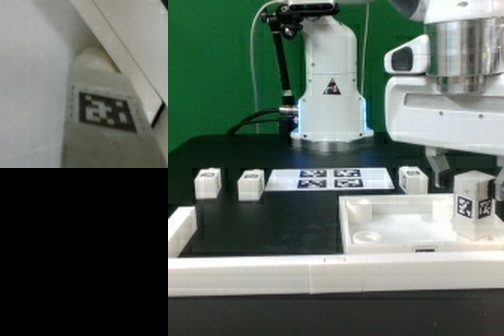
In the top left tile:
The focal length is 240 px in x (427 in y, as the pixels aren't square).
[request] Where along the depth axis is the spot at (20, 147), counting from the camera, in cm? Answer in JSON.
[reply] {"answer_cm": 15.7}
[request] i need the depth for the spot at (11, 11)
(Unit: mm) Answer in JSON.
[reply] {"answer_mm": 146}
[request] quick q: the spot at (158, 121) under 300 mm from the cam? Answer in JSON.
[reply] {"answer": true}
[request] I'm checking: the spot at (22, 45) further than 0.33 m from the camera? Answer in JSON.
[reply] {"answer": false}
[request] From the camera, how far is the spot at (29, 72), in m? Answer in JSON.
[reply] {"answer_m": 0.151}
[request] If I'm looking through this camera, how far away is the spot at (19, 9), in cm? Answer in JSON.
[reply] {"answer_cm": 14.6}
